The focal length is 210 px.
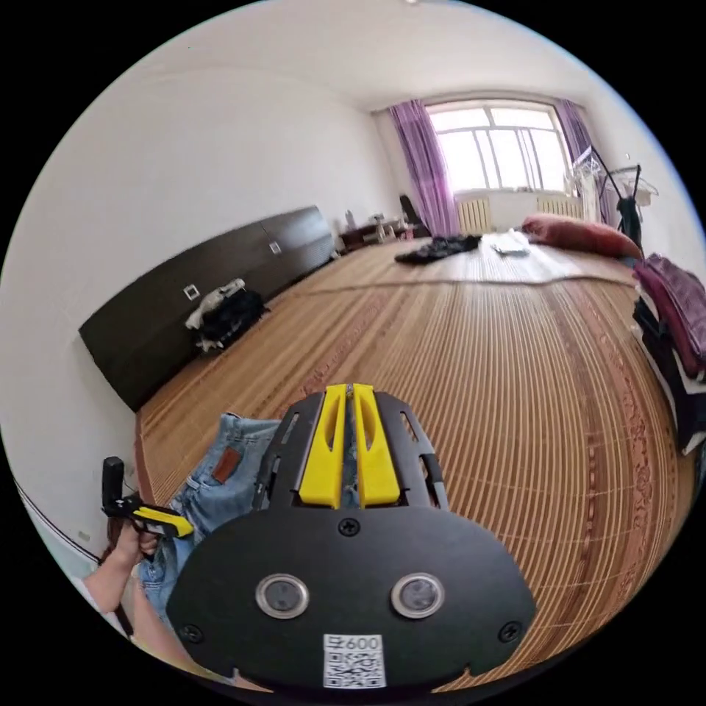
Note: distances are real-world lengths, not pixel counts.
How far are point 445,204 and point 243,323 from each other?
13.434 feet

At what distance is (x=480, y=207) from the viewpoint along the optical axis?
8.993 feet

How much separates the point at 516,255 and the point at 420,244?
0.778 metres

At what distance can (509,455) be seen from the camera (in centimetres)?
23.3

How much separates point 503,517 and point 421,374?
30.0 cm

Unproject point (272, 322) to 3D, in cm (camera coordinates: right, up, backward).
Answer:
(-39.4, 19.8, -95.8)

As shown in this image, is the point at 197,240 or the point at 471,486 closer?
the point at 471,486

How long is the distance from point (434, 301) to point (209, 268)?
4.867 feet

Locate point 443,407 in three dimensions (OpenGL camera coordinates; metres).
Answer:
(0.159, -0.078, -0.338)

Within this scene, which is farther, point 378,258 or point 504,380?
point 378,258

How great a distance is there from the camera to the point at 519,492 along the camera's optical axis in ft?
0.620

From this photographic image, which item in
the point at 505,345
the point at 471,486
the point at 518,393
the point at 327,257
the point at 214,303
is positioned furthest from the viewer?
the point at 327,257

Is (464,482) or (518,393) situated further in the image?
(518,393)

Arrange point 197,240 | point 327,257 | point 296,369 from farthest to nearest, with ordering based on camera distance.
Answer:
1. point 327,257
2. point 197,240
3. point 296,369

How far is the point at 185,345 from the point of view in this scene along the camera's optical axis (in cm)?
110.4

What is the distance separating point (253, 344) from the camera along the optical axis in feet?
2.735

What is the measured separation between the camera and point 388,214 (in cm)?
311.4

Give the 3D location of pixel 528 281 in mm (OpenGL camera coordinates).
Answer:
(608, 282, -531)

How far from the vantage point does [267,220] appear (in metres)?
1.483

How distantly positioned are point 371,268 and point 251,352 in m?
0.806

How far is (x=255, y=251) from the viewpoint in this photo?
1.443 metres

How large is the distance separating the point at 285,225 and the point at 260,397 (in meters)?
1.801

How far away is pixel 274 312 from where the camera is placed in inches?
42.58
